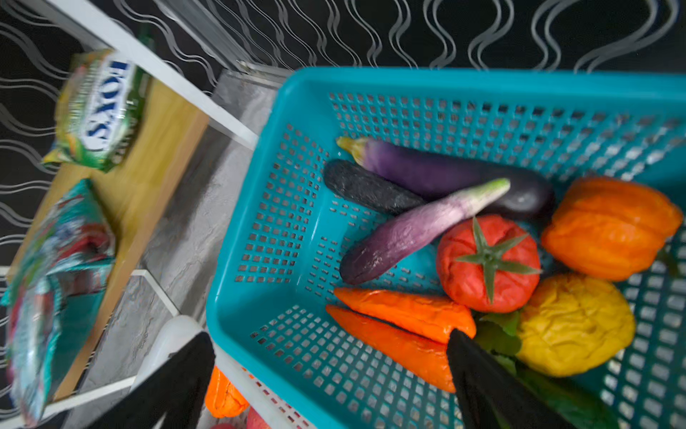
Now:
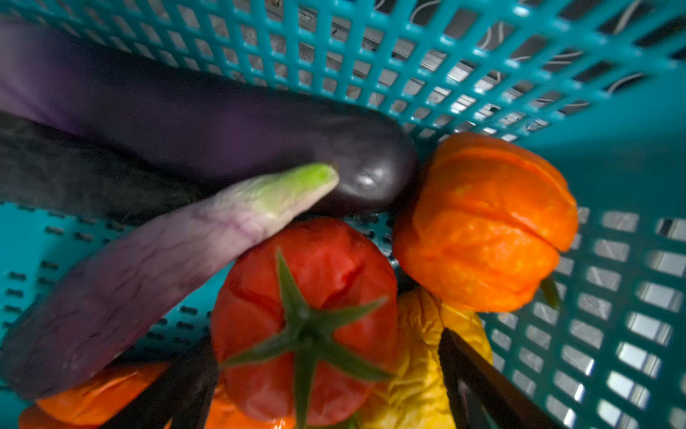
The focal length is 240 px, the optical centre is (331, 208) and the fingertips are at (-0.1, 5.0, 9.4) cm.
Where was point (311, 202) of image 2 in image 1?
[495, 195]
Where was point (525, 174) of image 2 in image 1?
[623, 191]
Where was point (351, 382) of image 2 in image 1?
[515, 281]
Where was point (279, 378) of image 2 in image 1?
[477, 274]
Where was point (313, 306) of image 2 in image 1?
[490, 244]
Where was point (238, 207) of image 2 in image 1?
[461, 197]
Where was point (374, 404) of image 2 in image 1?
[530, 313]
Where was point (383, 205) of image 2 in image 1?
[530, 212]
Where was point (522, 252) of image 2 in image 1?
[623, 230]
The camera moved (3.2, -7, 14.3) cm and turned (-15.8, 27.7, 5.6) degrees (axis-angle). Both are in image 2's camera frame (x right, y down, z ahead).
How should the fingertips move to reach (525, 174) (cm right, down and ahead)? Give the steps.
Same point in image 1: (623, 191)
Lens distortion: small
Corrected for the turn = (623, 191) rotated by (15.8, -27.7, -5.6) degrees = (436, 121)
Shift in x = 436 − 525 = -89 px
Pixels from centre = 436 − 331 = 105 px
Depth = (focal length × move right − pixels from centre × move ahead) ÷ shift = (240 × 3.2 − 105 × 14.3) ÷ (-89) = (768 − 1501.5) ÷ (-89) = -733.5 ÷ (-89) = 8.2 cm
Right of the camera = (x − centre x) × depth ÷ focal length = (525 − 331) × 8.2 ÷ 240 = 6.6 cm
Down from the camera = (y − centre y) × depth ÷ focal length = (174 − 208) × 8.2 ÷ 240 = -1.2 cm
From the fingertips = (right, down, depth) − fingertips = (6.6, -1.2, 8.2) − (-0.1, 5.0, 9.4) = (6.7, -6.2, -1.2) cm
Between the fingers? no
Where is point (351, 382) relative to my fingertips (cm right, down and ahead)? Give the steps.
Same point in image 1: (515, 281)
Lens distortion: small
Corrected for the turn = (515, 281) rotated by (15.8, -27.7, -5.6) degrees = (371, 195)
Shift in y = 195 − 382 = -187 px
Pixels from centre = 195 − 208 = -13 px
Depth = (focal length × move down − pixels from centre × move ahead) ÷ shift = (240 × (-7) − (-13) × 14.3) ÷ (-187) = (-1680 − (-185.9)) ÷ (-187) = -1494.1 ÷ (-187) = 8.0 cm
Right of the camera ≈ 0.7 cm
Down from the camera ≈ 5.4 cm
From the fingertips = (right, down, depth) − fingertips = (0.7, 5.4, 8.0) − (-0.1, 5.0, 9.4) = (0.8, 0.4, -1.4) cm
Between the fingers? yes
